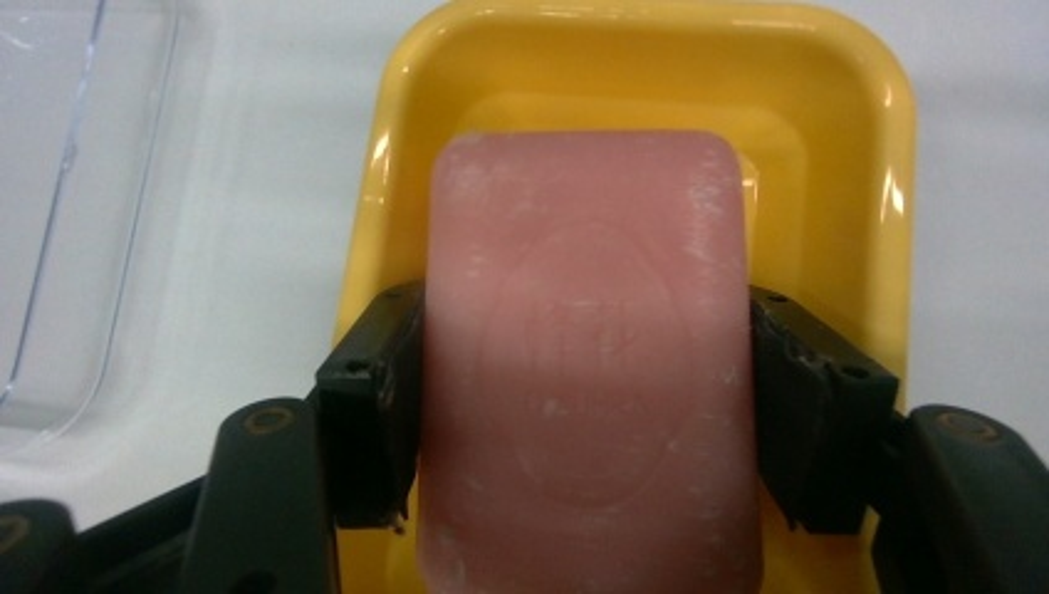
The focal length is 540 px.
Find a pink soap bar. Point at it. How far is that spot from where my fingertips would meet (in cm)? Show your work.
Where the fingertips would meet: at (566, 328), depth ≈ 11.2 cm
Pink soap bar: at (587, 473), depth ≈ 7.0 cm
Ahead = object depth - fingertip depth = 7.0 - 11.2 = -4.2 cm
Right of the fingertips ≈ -0.1 cm
Down from the fingertips ≈ 1.6 cm
Straight-line distance = √(ahead² + right² + down²) = √((-4.2)² + (-0.1)² + 1.6²) = 4.5 cm
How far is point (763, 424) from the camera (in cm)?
7.5
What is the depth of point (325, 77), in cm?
14.1
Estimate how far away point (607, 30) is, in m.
0.098
